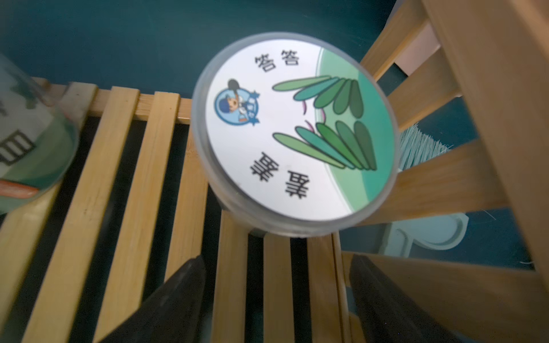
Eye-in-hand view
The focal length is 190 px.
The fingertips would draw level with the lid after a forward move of 0.6 inches.
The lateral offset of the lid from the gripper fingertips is 0.3 inches right.
